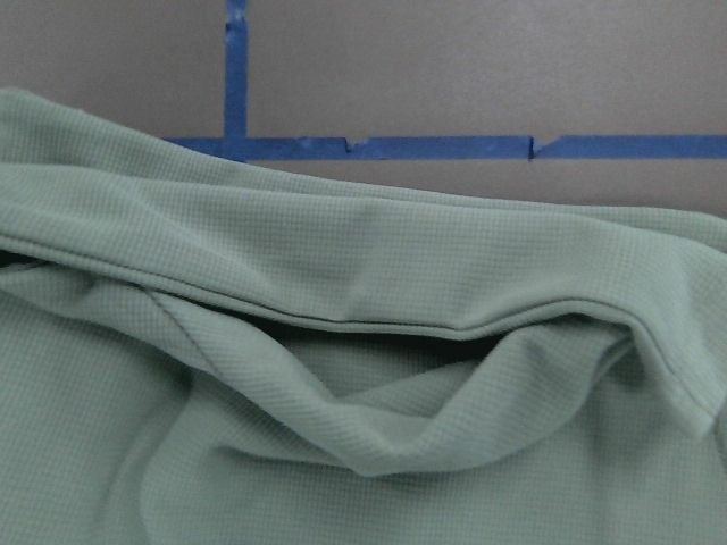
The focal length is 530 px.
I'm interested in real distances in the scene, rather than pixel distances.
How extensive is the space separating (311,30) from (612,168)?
5.42 inches

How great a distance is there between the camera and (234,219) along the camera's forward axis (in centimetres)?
18.9

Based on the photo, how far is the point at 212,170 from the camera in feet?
0.69

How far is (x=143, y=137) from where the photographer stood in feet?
0.69

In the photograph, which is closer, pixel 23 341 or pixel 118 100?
pixel 23 341

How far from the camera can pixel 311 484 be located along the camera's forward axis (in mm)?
183

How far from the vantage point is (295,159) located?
0.22m

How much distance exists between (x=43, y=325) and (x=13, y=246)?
31 mm

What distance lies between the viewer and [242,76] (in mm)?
224

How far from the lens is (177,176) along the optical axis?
0.21 metres

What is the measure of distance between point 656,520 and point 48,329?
226mm

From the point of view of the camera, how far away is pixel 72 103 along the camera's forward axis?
0.733 feet

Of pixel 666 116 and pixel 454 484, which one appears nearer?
pixel 454 484

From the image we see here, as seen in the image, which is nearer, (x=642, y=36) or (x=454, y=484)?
(x=454, y=484)

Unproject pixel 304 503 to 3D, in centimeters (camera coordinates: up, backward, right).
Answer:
(-8.1, -18.2, -2.1)

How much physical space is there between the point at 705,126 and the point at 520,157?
0.07 meters

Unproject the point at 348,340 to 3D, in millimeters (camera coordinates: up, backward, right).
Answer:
(-26, -194, -6)

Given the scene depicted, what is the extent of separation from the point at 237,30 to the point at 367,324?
14.1 cm

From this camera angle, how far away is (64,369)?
0.606 ft

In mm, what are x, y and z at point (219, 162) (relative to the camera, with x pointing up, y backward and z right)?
(43, -210, -58)

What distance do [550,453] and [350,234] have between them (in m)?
0.11
